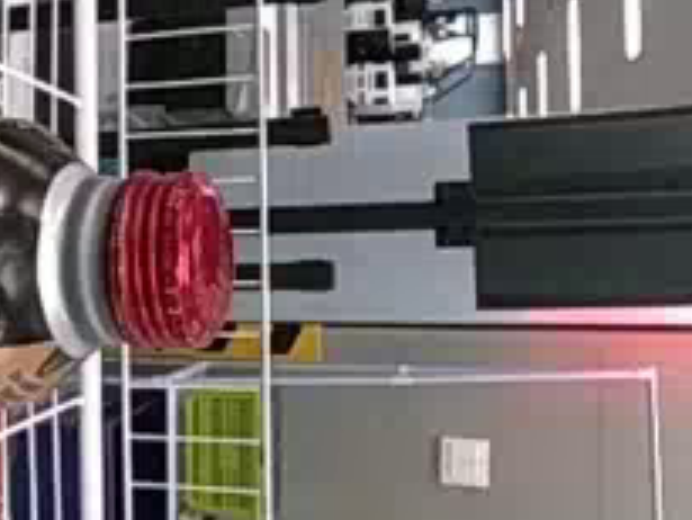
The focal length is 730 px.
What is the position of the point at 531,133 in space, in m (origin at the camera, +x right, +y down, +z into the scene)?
(0.312, -0.221, 1.330)

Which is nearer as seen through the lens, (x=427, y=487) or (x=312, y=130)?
(x=312, y=130)

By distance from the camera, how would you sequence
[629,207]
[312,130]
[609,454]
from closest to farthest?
[629,207] → [312,130] → [609,454]

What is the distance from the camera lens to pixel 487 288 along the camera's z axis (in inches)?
52.59

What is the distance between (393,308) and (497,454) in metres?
0.447

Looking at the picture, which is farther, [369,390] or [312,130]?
[369,390]

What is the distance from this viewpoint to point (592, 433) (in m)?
1.924

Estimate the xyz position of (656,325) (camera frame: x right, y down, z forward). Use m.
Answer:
(0.752, 0.160, 1.966)

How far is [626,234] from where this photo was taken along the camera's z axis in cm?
127.7

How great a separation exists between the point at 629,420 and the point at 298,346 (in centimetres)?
82.8

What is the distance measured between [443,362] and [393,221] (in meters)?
0.856

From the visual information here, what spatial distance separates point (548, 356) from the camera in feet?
6.509

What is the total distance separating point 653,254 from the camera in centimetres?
128.1

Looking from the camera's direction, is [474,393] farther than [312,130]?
Yes

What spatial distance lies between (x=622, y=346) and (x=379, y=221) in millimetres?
998

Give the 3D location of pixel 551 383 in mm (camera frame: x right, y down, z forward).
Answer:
(499, 306, 1947)

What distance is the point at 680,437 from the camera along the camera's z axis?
195.2cm

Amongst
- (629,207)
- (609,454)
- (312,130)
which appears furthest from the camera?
(609,454)

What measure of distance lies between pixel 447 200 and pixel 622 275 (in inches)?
12.34

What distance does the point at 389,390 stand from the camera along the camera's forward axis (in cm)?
200.2

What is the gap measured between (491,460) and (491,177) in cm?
92.8

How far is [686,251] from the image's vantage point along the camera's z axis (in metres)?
1.277

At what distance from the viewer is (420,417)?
1.990 m
